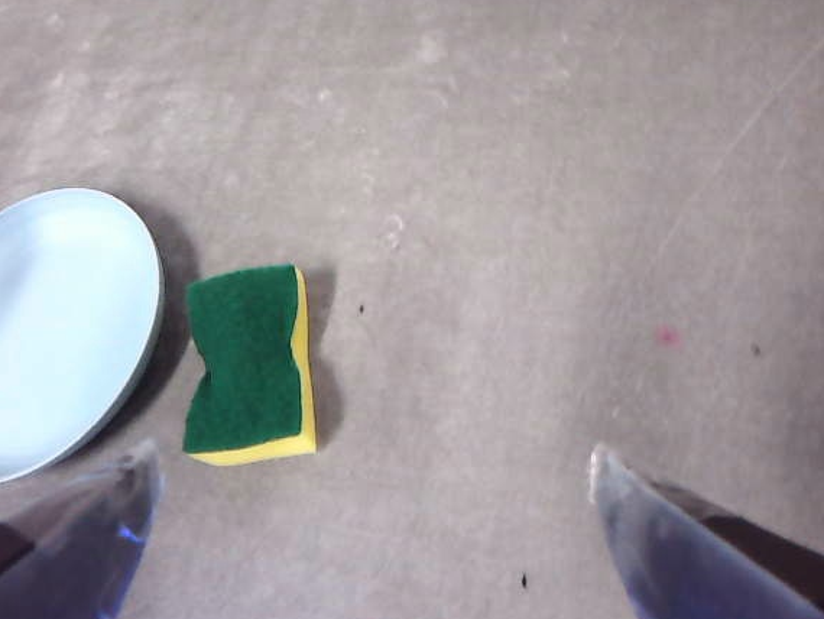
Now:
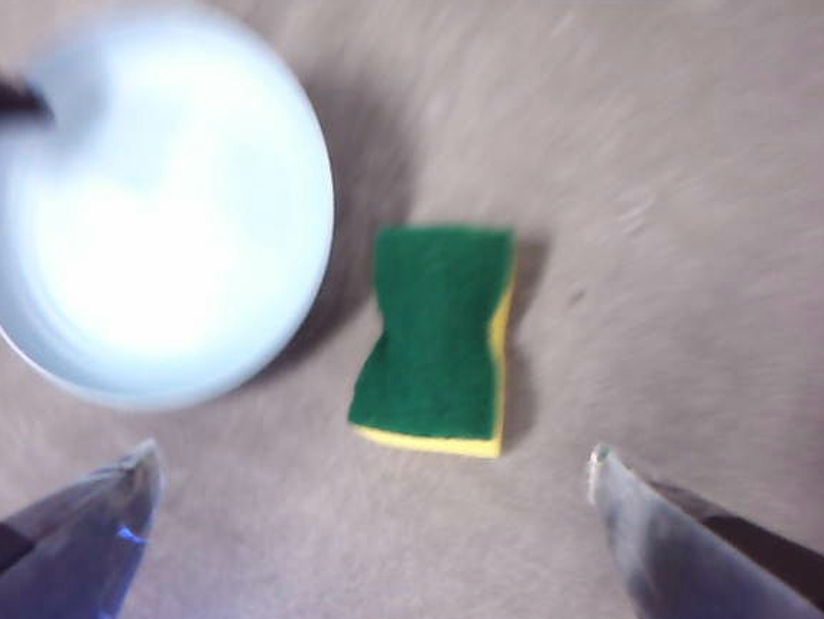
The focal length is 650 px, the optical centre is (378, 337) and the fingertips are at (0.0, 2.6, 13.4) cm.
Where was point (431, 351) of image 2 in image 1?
[243, 375]
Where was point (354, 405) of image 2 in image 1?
[187, 436]
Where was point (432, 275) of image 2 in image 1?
[236, 311]
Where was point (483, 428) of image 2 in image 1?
[291, 426]
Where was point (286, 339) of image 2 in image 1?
[131, 390]
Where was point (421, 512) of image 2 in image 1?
[263, 515]
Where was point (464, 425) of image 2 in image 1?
[275, 428]
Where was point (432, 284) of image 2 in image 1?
[237, 318]
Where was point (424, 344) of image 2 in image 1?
[237, 371]
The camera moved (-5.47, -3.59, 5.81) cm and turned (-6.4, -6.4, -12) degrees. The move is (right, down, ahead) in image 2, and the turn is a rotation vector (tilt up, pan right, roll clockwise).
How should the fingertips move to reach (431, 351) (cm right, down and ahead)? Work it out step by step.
Match in image 1: (243, 375)
Lens distortion: small
With the camera's turn undone = (243, 375) rotated by (6.4, 6.4, 12) degrees = (319, 282)
Disparity in x = 319 - 431 = -112 px
Pixels from centre = 319 - 378 = -59 px
Depth = (focal length * move right - pixels from centre * move ahead) / disparity = (650 * (-5.47) - (-59) * 5.81) / (-112) = (-3555.5 - (-342.79)) / (-112) = -3212.71 / (-112) = 28.7 cm
Right of the camera = (x - centre x) * depth / focal length = (431 - 378) * 28.7 / 650 = 2.3 cm
Down from the camera = (y - centre y) * depth / focal length = (351 - 337) * 28.7 / 650 = 0.6 cm
From the fingertips = (right, down, depth) - fingertips = (2.3, 0.6, 28.7) - (0.0, 2.6, 13.4) = (2.3, -2.0, 15.3) cm
Would closing now pinch that exact spot? no
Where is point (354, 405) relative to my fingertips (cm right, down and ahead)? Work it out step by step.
Match in image 1: (187, 436)
Lens distortion: small
With the camera's turn undone = (187, 436) rotated by (6.4, 6.4, 12) degrees = (256, 329)
Disparity in x = 256 - 354 = -98 px
Pixels from centre = 256 - 378 = -122 px
Depth = (focal length * move right - pixels from centre * move ahead) / disparity = (650 * (-5.47) - (-122) * 5.81) / (-98) = (-3555.5 - (-708.82)) / (-98) = -2846.68 / (-98) = 29.0 cm
Right of the camera = (x - centre x) * depth / focal length = (354 - 378) * 29.0 / 650 = -1.1 cm
Down from the camera = (y - centre y) * depth / focal length = (405 - 337) * 29.0 / 650 = 3.0 cm
From the fingertips = (right, down, depth) - fingertips = (-1.1, 3.0, 29.0) - (0.0, 2.6, 13.4) = (-1.1, 0.4, 15.6) cm
Would closing now pinch that exact spot? no
